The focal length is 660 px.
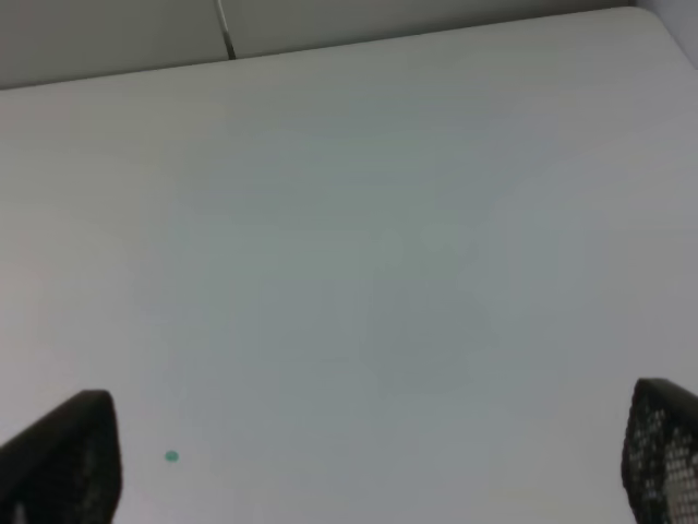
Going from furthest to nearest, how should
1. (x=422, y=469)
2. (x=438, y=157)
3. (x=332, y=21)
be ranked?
(x=332, y=21)
(x=438, y=157)
(x=422, y=469)

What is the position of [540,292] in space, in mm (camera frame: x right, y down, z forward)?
(128, 19, 452)

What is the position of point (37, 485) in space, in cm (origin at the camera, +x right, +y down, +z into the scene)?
(-4.5, 3.2, 9.6)

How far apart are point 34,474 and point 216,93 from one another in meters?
0.572

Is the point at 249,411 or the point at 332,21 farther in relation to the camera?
the point at 332,21

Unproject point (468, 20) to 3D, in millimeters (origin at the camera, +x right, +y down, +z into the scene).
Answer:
(115, -243, 666)

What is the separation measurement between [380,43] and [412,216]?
0.240 metres

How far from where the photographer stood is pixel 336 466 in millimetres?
385

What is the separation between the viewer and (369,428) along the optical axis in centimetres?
39.8

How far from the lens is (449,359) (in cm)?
42.4

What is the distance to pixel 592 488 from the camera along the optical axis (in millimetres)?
365

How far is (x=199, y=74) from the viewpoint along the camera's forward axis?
0.651 meters

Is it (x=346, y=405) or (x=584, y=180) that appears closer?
(x=346, y=405)

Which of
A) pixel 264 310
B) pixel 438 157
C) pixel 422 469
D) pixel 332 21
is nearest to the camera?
pixel 422 469

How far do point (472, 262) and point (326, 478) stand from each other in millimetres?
184

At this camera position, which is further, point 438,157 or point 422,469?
point 438,157

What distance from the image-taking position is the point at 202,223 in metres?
0.520

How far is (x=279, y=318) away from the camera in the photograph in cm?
45.6

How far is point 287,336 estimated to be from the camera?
44.5cm

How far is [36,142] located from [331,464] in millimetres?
413

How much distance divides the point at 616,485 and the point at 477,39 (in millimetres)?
444

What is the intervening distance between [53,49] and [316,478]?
19.39 inches

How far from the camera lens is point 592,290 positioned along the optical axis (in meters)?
0.450
